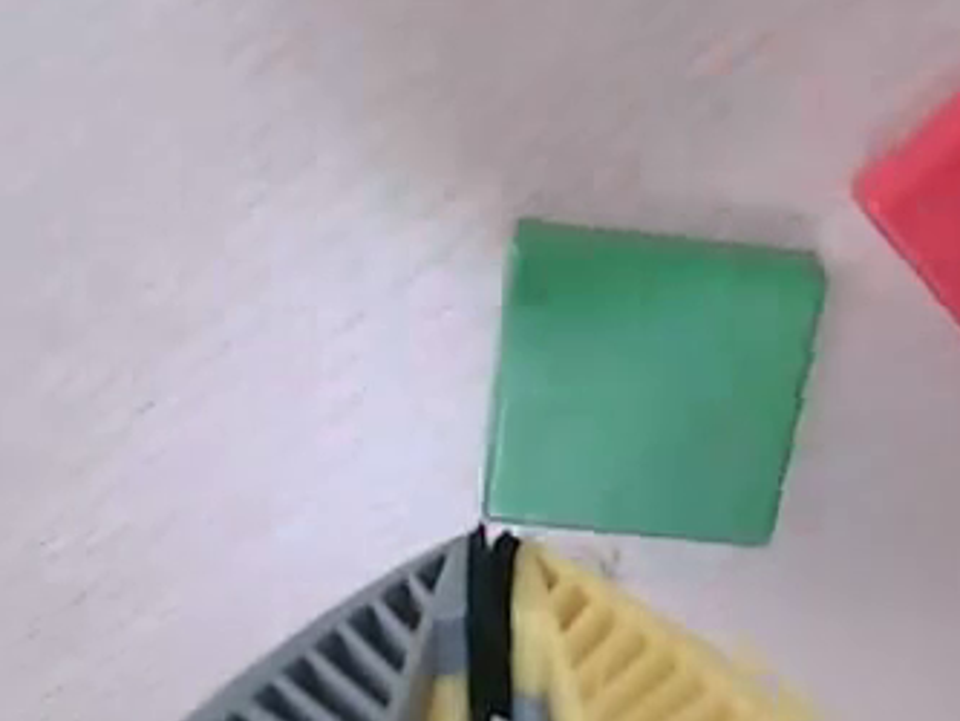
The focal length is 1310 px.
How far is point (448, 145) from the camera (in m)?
0.139
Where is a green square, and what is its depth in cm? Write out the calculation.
Pixel: (650, 385)
Edges: (497, 369), (803, 403)
Size in pixels = √((803 - 497)² + (403 - 369)²) = 308 px
Real size ≈ 3.5 cm
Distance = focal length · real size / size in pixels = 1310 · 3.5 / 308 = 14.9 cm
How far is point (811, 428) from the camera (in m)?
0.154
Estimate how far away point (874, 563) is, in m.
0.162
